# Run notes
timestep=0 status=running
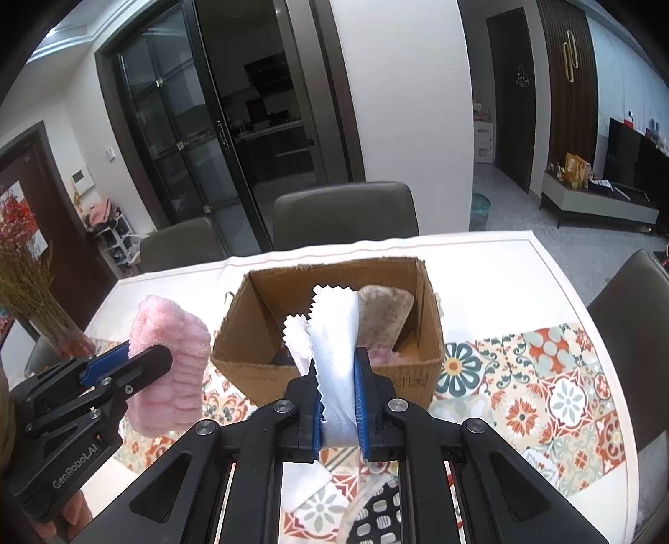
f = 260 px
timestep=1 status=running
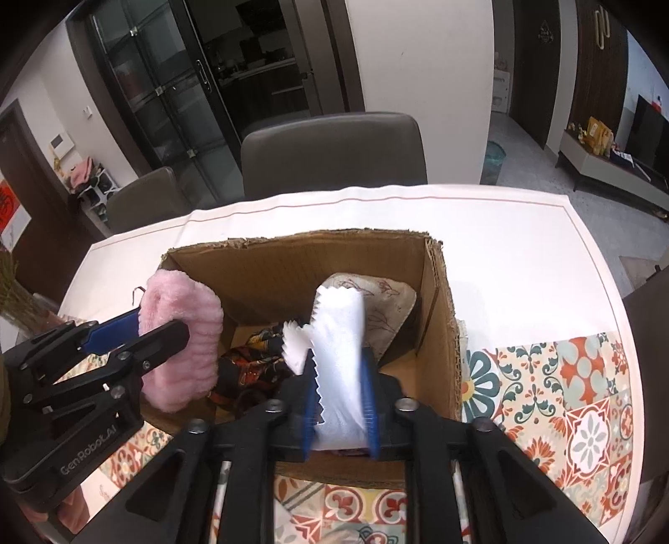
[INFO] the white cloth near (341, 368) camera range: 0.1 m
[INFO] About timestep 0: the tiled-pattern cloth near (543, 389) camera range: 0.3 m
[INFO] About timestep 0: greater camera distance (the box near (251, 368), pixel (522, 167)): pixel (522, 167)
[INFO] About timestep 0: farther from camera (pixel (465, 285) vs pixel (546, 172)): pixel (546, 172)
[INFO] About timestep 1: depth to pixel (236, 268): 0.2 m
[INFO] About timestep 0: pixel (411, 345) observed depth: 0.4 m
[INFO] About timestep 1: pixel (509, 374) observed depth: 0.2 m
